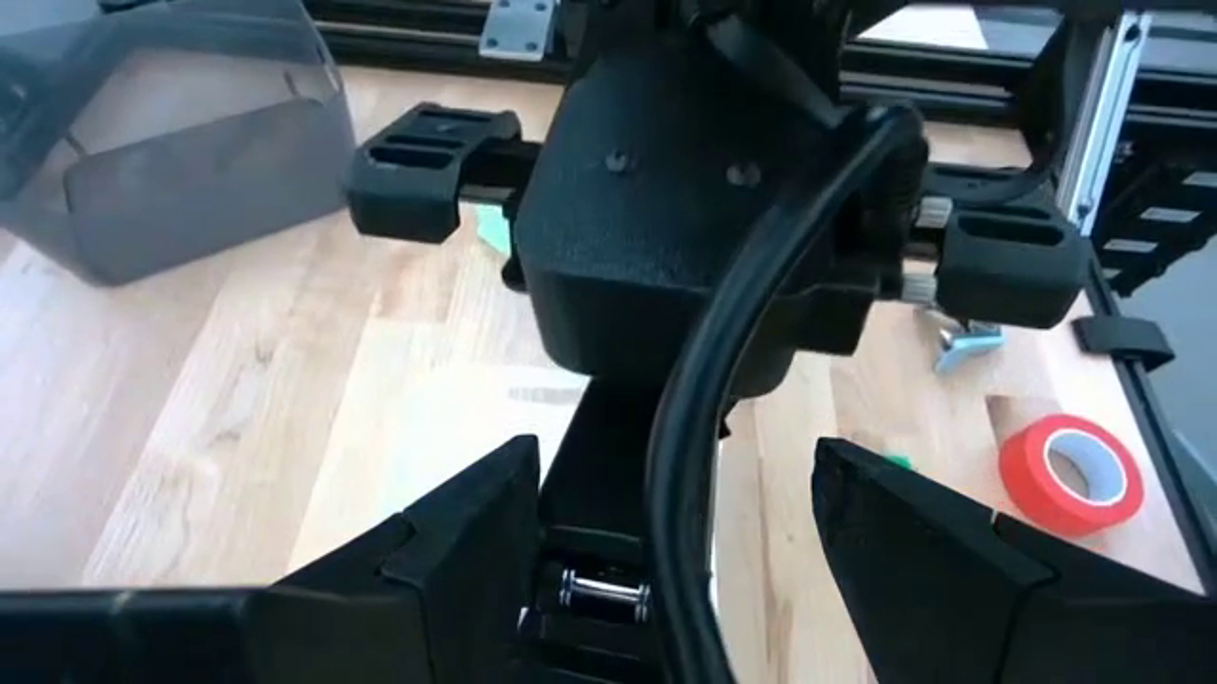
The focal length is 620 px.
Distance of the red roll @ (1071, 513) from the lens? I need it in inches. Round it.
12
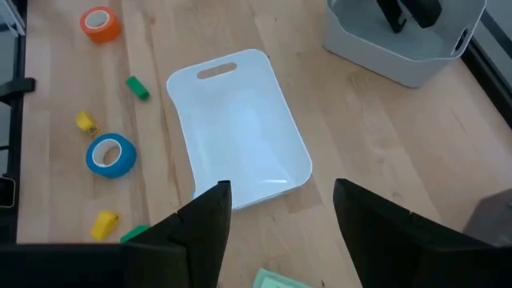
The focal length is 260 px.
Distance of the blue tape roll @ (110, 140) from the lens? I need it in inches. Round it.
15
